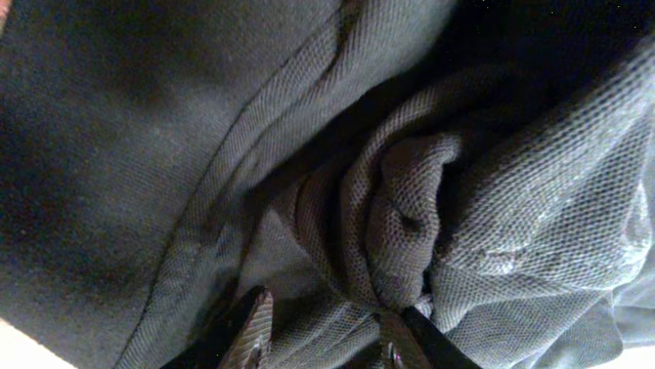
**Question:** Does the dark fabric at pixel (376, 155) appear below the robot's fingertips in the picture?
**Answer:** no

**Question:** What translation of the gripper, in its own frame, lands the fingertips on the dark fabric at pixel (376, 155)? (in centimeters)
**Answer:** 1.3 cm right, 4.2 cm up and 0.7 cm forward

